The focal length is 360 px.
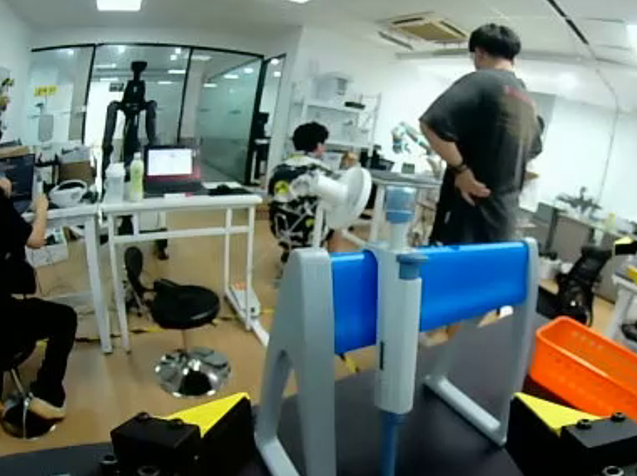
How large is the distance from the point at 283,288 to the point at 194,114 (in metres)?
5.765

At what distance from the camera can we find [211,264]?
9.292 feet

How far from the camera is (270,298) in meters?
2.384

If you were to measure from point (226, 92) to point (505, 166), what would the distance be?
5.264 meters

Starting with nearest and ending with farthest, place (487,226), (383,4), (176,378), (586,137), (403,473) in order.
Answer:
(403,473) < (487,226) < (176,378) < (383,4) < (586,137)

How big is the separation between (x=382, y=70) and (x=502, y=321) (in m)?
5.085

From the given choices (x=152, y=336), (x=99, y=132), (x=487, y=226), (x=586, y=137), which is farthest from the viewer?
(x=99, y=132)

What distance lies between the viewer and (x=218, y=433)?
82mm

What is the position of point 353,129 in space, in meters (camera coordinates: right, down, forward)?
(0.467, -1.567, 4.935)

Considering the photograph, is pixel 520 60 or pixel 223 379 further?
pixel 520 60

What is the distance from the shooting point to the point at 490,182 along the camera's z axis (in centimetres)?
115.4

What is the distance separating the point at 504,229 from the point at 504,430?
97.6 cm

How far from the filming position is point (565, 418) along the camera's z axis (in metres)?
0.064

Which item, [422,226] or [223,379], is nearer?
[223,379]

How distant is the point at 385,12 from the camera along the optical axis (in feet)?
11.093

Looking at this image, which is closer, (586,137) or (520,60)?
(520,60)

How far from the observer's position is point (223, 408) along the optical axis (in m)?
0.090

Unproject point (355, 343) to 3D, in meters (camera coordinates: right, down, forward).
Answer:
(0.025, 0.075, 0.243)

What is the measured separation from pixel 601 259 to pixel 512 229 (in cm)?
99.6

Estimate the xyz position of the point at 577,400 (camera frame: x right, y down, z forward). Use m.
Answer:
(0.425, 0.269, 0.430)

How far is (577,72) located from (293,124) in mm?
3703

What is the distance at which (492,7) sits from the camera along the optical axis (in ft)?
8.123

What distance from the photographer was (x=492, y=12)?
2588 millimetres
